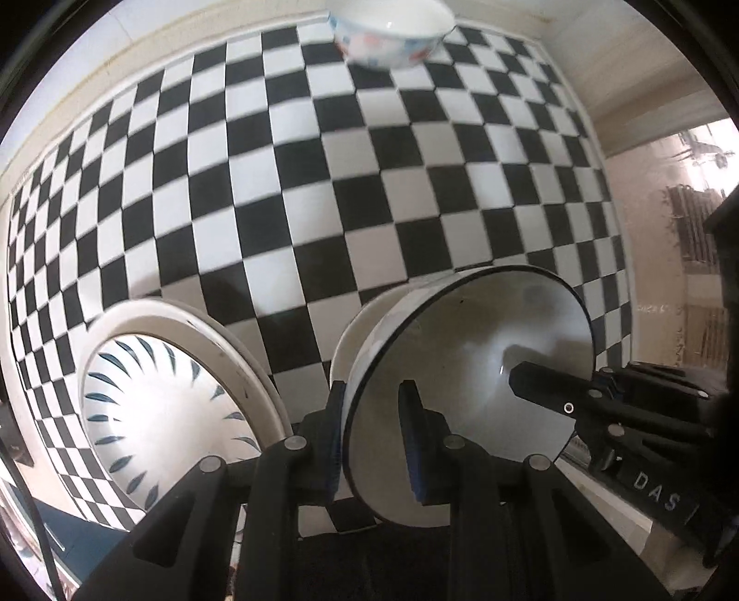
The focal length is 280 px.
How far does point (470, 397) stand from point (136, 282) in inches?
10.63

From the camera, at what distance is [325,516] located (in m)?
0.216

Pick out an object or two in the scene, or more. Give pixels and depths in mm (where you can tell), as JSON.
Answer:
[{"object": "leaf-patterned plate", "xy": [170, 411], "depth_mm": 173}, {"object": "checkered desk", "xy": [276, 194], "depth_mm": 195}, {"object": "dark-rimmed bowl", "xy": [467, 370]}]

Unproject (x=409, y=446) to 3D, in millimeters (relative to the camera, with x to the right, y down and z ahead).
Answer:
(12, 43, 83)

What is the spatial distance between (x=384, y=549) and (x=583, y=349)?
262 millimetres

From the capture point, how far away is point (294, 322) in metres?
0.204

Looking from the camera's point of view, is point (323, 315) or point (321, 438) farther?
point (323, 315)

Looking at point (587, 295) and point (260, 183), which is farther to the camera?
point (587, 295)

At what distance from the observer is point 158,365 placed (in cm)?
16.4

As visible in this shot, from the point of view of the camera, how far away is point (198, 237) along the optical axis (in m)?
0.188

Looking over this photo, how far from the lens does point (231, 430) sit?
175 millimetres

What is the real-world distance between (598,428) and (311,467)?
10.0cm

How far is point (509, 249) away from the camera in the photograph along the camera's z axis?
0.227m

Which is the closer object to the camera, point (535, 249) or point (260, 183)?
point (260, 183)

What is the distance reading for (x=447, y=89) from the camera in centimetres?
20.8

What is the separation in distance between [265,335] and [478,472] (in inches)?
6.97

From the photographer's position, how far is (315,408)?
21.0 cm

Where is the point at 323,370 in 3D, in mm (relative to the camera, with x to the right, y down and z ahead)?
(-37, 43, 209)
